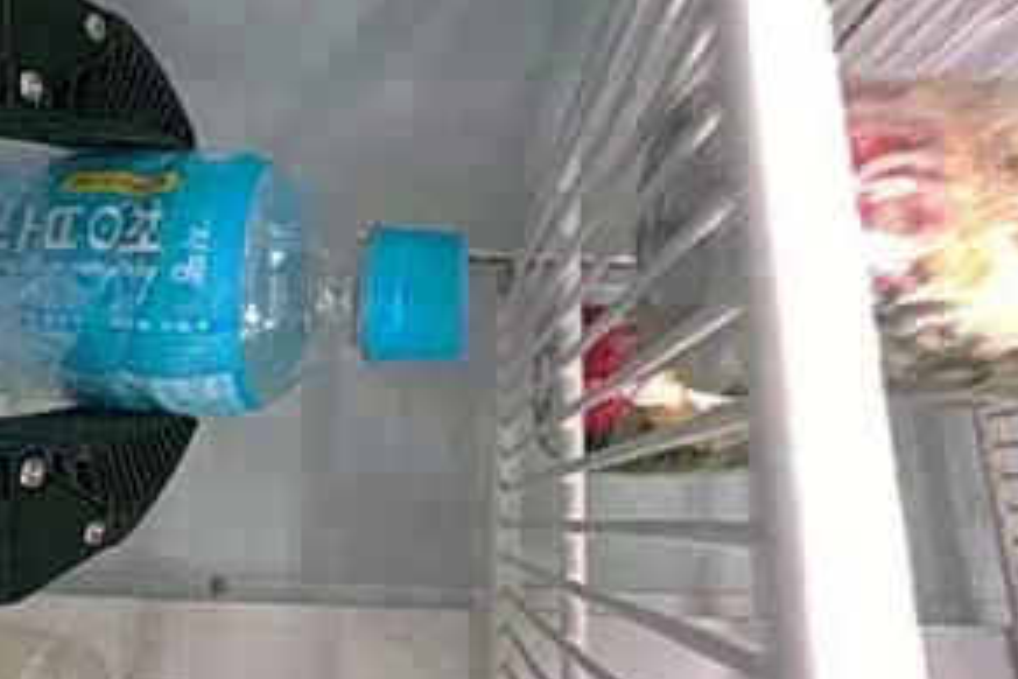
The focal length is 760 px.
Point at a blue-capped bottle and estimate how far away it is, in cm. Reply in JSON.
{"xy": [120, 281], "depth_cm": 15.7}
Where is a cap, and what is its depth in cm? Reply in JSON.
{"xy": [414, 320], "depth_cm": 17.4}
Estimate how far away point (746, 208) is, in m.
0.096
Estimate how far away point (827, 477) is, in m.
0.084
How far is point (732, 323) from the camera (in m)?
0.133
